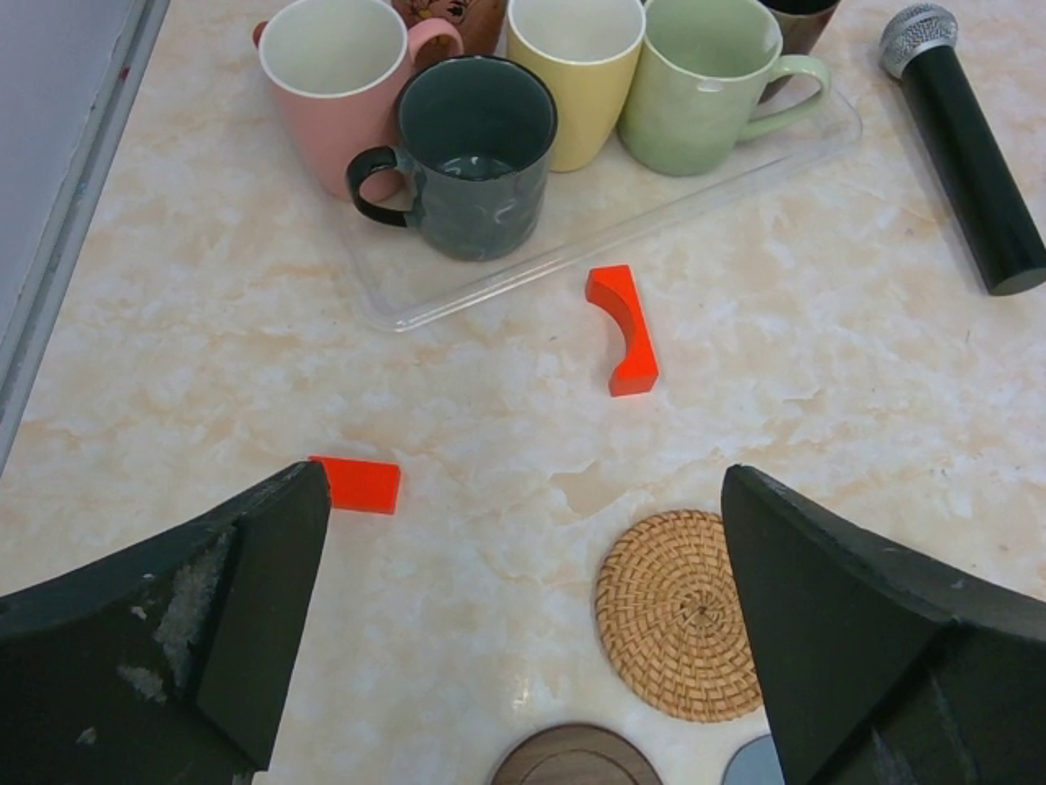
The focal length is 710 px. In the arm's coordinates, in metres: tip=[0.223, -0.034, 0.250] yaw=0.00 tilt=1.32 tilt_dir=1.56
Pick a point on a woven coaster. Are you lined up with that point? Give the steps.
Woven coaster: pixel (669, 620)
Spot straight below the gripper: (499, 631)
Offset right in the image ≈ 0.088 m
Offset up in the image ≈ 0.005 m
Image right, in the arm's axes = (cos(yaw), sin(yaw)) = (cos(0.00), sin(0.00)) = (1.000, 0.000)
Image up, in the arm's axes = (-sin(yaw), cos(yaw)) = (0.000, 1.000)
Move = offset right × image right + offset up × image up = 0.088 × (1.000, 0.000) + 0.005 × (0.000, 1.000) = (0.088, 0.005) m
Goal = tip + move = (0.223, -0.034) + (0.088, 0.005) = (0.311, -0.029) m
Length of the move = √(0.088² + 0.005²) = 0.088 m
Lined up (within 0.02 m)? 0.088 ≥ 0.02, so no
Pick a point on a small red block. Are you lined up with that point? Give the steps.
Small red block: pixel (366, 481)
Spot straight below the gripper: (499, 631)
Offset right in the image ≈ -0.073 m
Offset up in the image ≈ 0.075 m
Image right, in the arm's axes = (cos(yaw), sin(yaw)) = (cos(0.00), sin(0.00)) = (1.000, 0.000)
Image up, in the arm's axes = (-sin(yaw), cos(yaw)) = (0.000, 1.000)
Move = offset right × image right + offset up × image up = -0.073 × (1.000, 0.000) + 0.075 × (0.000, 1.000) = (-0.073, 0.075) m
Goal = tip + move = (0.223, -0.034) + (-0.073, 0.075) = (0.150, 0.041) m
Length of the move = √((-0.073)² + 0.075²) = 0.105 m
Lined up (within 0.02 m)? 0.105 ≥ 0.02, so no
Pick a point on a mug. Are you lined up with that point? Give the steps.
Mug: pixel (476, 110)
Spot straight below the gripper: (499, 631)
Offset right in the image ≈ -0.019 m
Offset up in the image ≈ 0.295 m
Image right, in the arm's axes = (cos(yaw), sin(yaw)) = (cos(0.00), sin(0.00)) = (1.000, 0.000)
Image up, in the arm's axes = (-sin(yaw), cos(yaw)) = (0.000, 1.000)
Move = offset right × image right + offset up × image up = -0.019 × (1.000, 0.000) + 0.295 × (0.000, 1.000) = (-0.019, 0.295) m
Goal = tip + move = (0.223, -0.034) + (-0.019, 0.295) = (0.204, 0.261) m
Length of the move = √((-0.019)² + 0.295²) = 0.296 m
Lined up (within 0.02 m)? 0.296 ≥ 0.02, so no
